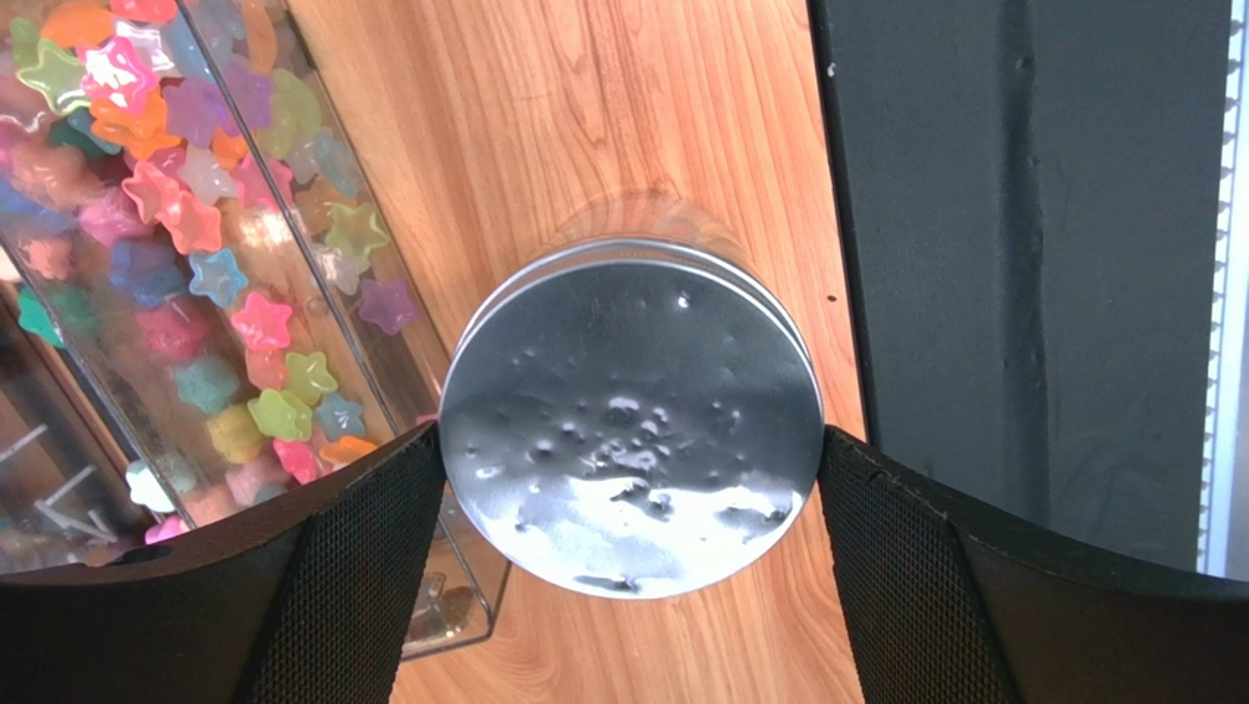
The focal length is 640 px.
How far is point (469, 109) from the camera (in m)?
0.213
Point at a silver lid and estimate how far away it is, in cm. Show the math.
Position in the image: (631, 418)
Edges: (440, 418), (821, 418)
Size in the image = 821 - 440 = 381 px
Actual size ≈ 7.8 cm
Distance from the camera = focal length × actual size / size in the image = 640 × 7.8 / 381 = 13.1 cm
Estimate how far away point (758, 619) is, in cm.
28.1
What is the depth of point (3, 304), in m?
0.240
